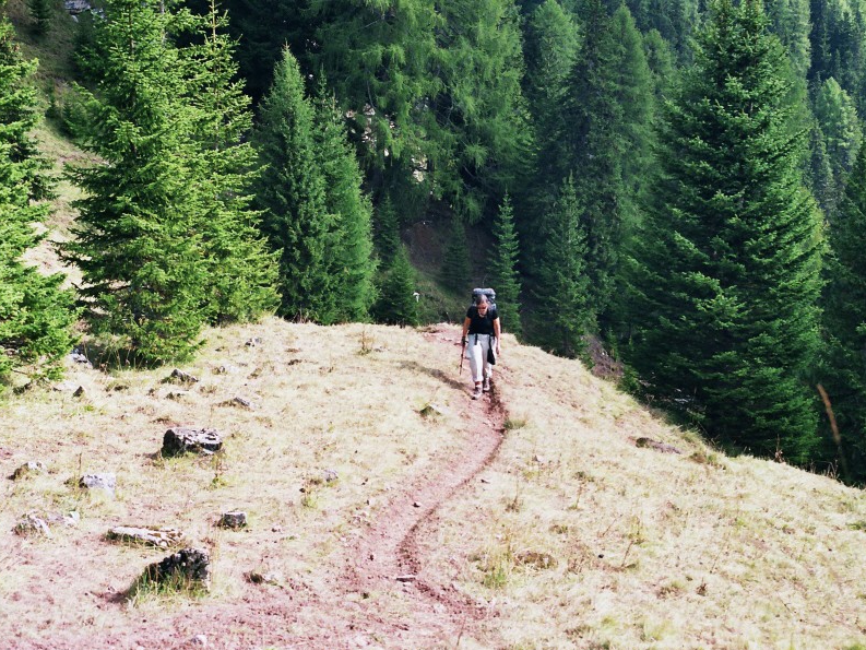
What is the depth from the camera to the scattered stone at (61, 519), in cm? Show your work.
Edges: (46, 518), (80, 518)
Actual size across the view ≈ 36.7 cm
Apparent size = 80 - 46 = 34 px
Focal length ≈ 720 px
Depth = focal length · actual size / apparent size = 720 · 36.7 / 34 = 777.2 cm
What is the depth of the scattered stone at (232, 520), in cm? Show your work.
Edges: (217, 521), (247, 522)
Actual size across the view ≈ 34.4 cm
Apparent size = √((247 - 217)² + (522 - 521)²) = 30 px
Depth = focal length · actual size / apparent size = 720 · 34.4 / 30 = 825.6 cm
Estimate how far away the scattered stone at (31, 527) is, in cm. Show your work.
Edges: (13, 528), (49, 528)
Actual size across the view ≈ 37.5 cm
Apparent size = 49 - 13 = 36 px
Depth = focal length · actual size / apparent size = 720 · 37.5 / 36 = 750.0 cm
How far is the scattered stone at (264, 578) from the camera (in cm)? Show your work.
Edges: (246, 576), (282, 580)
Actual size across the view ≈ 36.2 cm
Apparent size = √((282 - 246)² + (580 - 576)²) = 36 px
Depth = focal length · actual size / apparent size = 720 · 36.2 / 36 = 724.0 cm
